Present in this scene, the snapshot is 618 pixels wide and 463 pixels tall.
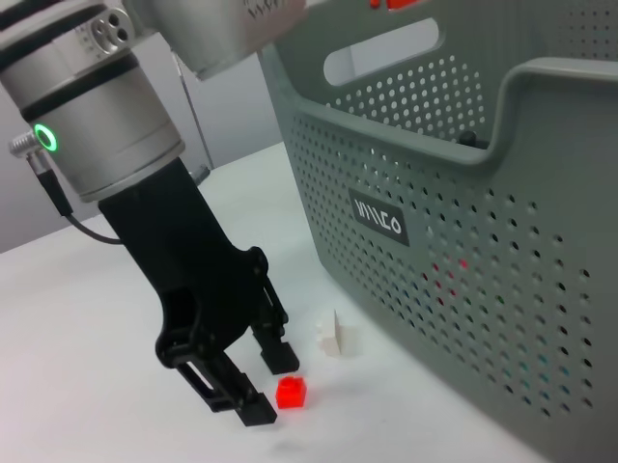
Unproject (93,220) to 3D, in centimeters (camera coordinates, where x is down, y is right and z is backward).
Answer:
(-1.7, -26.4, -70.0)

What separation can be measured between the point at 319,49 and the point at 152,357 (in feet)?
0.85

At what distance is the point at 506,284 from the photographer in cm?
23.9

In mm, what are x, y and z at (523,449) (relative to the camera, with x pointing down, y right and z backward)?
(105, 102, -289)

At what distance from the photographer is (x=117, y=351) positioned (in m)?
0.45

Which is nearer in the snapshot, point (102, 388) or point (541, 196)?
point (541, 196)

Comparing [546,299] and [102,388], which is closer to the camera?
[546,299]

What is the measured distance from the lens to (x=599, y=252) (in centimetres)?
19.0

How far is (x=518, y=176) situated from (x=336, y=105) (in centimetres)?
27.6

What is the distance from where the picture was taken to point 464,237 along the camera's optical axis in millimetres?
248

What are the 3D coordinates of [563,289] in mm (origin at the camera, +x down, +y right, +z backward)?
(20, 89, -213)

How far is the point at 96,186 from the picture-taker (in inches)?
9.84

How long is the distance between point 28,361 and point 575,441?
1.309 ft

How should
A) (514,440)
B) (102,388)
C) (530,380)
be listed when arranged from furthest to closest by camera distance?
(102,388) > (514,440) > (530,380)

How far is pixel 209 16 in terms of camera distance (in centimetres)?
23.8

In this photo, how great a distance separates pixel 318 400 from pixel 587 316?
7.25 inches

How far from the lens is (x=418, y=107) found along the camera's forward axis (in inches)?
19.49

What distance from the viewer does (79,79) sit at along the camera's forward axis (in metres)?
0.23

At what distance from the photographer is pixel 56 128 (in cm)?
24.0

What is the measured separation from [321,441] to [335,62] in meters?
0.60

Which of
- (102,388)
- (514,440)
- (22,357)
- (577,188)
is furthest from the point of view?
(22,357)

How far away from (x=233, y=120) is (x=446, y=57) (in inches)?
15.63

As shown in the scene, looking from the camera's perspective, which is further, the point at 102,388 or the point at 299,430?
the point at 102,388
